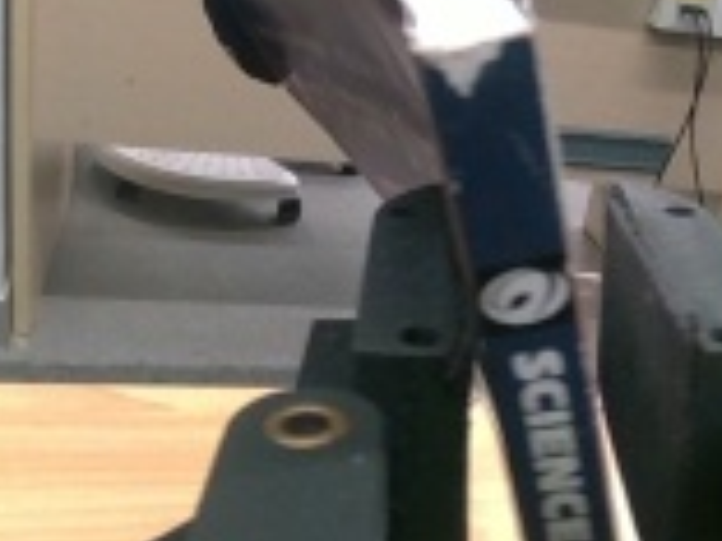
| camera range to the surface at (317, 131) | 5.0 ft |
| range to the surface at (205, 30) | 4.7 ft |
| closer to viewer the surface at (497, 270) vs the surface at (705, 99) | the surface at (497, 270) |
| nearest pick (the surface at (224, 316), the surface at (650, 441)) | the surface at (650, 441) |
